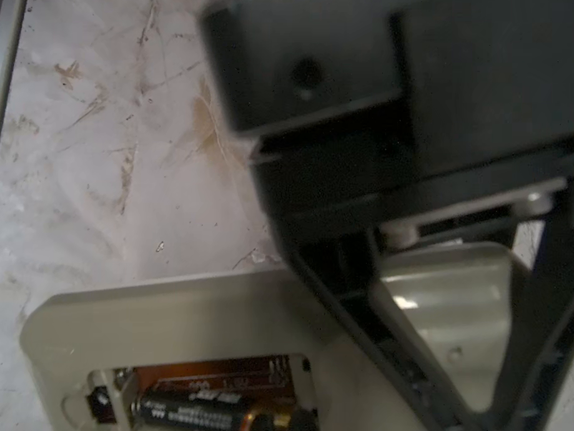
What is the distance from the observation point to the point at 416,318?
9.6 cm

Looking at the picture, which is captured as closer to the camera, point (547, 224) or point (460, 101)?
point (460, 101)

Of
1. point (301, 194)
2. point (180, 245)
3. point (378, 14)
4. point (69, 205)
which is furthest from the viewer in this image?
point (180, 245)

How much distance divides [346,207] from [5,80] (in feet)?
0.711

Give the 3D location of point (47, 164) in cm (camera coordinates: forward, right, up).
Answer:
(20.7, -11.9, 2.4)

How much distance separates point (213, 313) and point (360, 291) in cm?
3.9

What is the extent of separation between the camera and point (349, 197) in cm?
6.3

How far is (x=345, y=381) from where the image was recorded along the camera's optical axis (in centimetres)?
10.3

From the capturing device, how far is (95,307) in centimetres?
10.3

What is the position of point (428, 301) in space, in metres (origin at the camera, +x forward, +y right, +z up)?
(0.096, 0.031, -0.018)

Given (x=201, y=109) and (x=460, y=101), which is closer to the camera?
(x=460, y=101)

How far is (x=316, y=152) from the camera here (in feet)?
0.200

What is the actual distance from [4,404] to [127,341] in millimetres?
123

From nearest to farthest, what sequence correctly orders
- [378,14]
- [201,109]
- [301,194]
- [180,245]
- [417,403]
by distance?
[378,14] → [301,194] → [417,403] → [180,245] → [201,109]

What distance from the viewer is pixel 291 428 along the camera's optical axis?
8.9 centimetres

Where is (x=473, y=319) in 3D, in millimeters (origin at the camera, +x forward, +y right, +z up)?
(95, 41, -21)

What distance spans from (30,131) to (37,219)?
42mm

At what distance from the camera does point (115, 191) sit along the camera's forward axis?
219 mm

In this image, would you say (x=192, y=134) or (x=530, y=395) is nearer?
(x=530, y=395)

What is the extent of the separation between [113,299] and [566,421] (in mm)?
374

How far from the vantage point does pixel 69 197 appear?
20.9cm

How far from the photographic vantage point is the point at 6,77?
0.207 m

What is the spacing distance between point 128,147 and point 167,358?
150mm
